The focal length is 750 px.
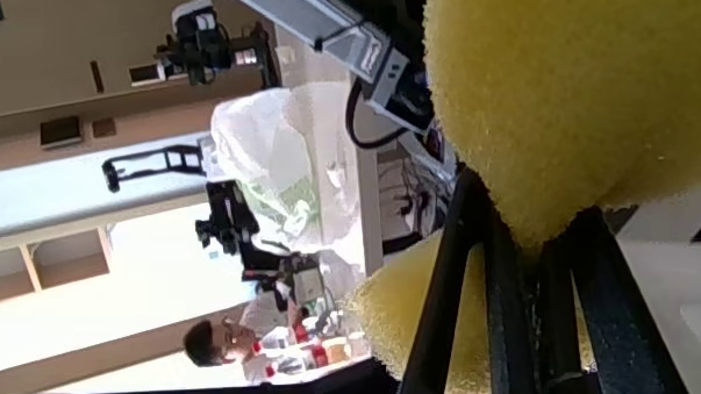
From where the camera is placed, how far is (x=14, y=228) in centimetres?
343.7

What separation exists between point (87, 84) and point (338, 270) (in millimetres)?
1954

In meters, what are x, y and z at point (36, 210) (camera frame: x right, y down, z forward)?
(-1.332, 0.063, 3.426)

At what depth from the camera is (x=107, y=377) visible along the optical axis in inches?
159.78

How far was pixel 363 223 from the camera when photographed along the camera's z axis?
5.079ft

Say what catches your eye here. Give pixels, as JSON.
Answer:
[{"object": "sponge", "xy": [621, 14]}]

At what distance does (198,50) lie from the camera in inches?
94.11

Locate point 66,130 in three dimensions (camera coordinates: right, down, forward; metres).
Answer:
(-1.207, -0.284, 3.433)

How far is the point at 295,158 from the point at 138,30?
1.77 m

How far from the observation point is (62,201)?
11.273 ft

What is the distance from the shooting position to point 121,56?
3317 mm

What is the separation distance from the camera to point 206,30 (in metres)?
2.46

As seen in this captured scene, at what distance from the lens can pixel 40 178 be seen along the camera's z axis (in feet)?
10.95

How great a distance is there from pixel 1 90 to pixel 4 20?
0.29 meters
